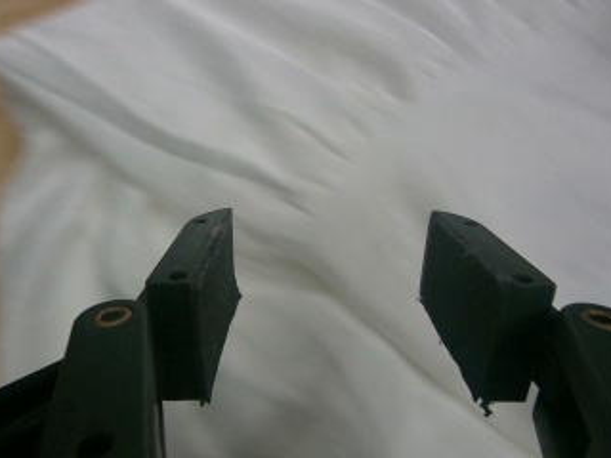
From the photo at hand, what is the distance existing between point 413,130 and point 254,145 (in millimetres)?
90

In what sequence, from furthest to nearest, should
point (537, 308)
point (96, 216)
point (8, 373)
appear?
point (96, 216) → point (8, 373) → point (537, 308)

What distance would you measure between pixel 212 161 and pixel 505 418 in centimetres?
17.5

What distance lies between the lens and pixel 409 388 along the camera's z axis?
0.532 feet

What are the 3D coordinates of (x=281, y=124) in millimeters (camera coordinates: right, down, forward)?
(-14, -59, 234)

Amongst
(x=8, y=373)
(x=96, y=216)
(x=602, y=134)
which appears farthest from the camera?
(x=602, y=134)

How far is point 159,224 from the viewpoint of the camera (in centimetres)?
19.7

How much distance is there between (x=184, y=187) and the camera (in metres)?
0.209

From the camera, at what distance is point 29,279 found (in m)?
0.179

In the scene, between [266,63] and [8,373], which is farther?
[266,63]

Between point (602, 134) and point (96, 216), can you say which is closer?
point (96, 216)

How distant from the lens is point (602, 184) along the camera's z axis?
0.220 metres

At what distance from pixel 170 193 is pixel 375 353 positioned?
124mm

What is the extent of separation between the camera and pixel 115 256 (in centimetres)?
18.7

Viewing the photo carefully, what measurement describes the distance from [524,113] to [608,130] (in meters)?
0.046

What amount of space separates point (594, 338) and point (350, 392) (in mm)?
110

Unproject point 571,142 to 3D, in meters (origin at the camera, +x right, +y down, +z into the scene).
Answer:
(0.149, -0.049, 0.235)

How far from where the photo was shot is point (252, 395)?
0.519 feet

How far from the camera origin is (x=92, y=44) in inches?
10.55

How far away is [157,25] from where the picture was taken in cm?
28.1

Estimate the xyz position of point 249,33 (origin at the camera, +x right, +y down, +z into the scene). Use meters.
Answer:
(-0.038, -0.133, 0.279)

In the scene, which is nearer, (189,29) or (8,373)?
(8,373)

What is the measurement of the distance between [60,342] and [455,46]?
0.932 feet
